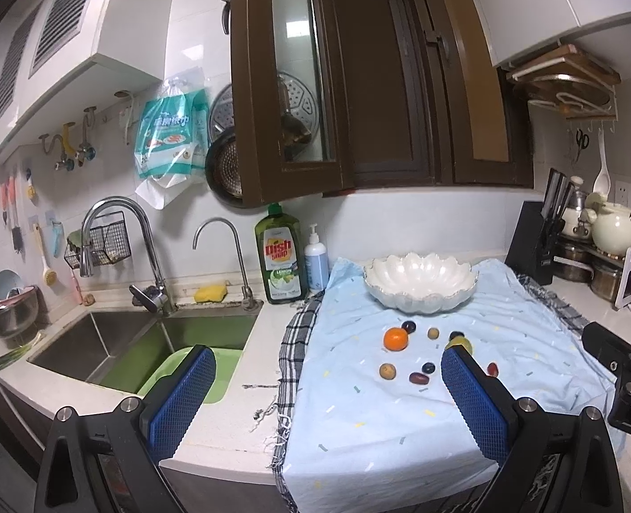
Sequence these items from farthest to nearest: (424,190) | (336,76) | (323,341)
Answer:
(424,190)
(336,76)
(323,341)

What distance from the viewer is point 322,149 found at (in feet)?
2.21

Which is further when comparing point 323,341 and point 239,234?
point 239,234

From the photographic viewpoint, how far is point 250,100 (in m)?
0.43

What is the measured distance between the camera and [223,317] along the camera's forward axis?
0.70 metres

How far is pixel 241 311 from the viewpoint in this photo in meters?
0.71

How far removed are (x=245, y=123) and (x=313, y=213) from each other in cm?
34.1

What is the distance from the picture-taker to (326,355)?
0.46 meters

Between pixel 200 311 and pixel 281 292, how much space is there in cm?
25.8

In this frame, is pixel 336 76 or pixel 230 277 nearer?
pixel 336 76

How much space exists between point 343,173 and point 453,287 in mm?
408

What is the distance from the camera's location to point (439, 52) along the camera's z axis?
63.3 centimetres

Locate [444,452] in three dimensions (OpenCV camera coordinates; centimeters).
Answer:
(15.0, 23.0, 23.5)

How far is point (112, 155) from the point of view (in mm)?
692

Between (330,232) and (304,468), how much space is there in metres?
0.60

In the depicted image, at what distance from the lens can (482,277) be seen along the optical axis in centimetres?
67.2

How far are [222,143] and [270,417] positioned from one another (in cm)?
64.3

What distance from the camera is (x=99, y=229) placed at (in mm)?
749

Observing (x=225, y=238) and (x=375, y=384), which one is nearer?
(x=375, y=384)

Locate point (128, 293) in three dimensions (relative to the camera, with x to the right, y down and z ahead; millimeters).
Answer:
(-685, 125, 826)

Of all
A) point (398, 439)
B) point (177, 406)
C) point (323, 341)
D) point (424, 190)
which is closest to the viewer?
point (177, 406)

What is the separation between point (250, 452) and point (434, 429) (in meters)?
0.24

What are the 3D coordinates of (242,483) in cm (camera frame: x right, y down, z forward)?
(-10.0, 29.2, 25.5)
